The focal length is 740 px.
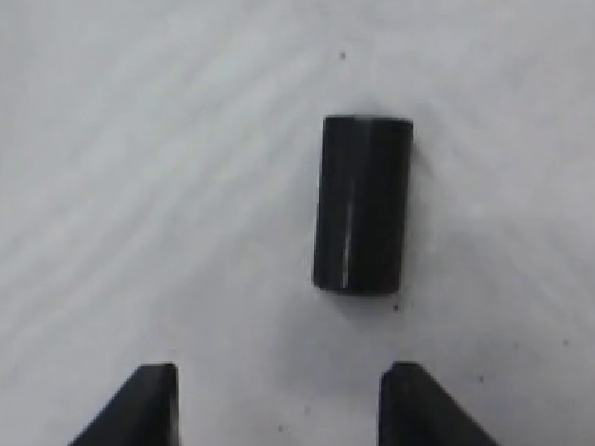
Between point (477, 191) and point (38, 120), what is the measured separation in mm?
103

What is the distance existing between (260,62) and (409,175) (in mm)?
42

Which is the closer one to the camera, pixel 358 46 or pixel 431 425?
pixel 431 425

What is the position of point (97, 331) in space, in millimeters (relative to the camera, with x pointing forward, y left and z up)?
(178, 48, -26)

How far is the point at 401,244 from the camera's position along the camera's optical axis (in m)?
0.158

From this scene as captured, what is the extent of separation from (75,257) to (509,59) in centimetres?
10.8

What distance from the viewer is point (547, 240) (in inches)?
6.31

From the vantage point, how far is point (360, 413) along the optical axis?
6.68 inches

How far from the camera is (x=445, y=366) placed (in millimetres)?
166

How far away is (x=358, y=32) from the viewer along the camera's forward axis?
163 mm

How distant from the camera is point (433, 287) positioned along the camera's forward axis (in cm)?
16.5

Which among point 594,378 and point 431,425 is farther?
point 594,378

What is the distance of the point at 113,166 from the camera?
17.5 centimetres

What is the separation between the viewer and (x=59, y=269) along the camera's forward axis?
179 millimetres

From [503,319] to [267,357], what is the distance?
5.3 cm

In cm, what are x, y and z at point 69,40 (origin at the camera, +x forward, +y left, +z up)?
(17.4, 5.4, 4.3)

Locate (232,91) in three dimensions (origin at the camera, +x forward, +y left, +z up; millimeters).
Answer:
(169, 15, 30)

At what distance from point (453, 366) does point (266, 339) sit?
42 mm

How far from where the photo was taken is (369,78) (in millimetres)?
164

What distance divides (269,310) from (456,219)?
47 millimetres

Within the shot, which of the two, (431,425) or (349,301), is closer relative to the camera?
(431,425)
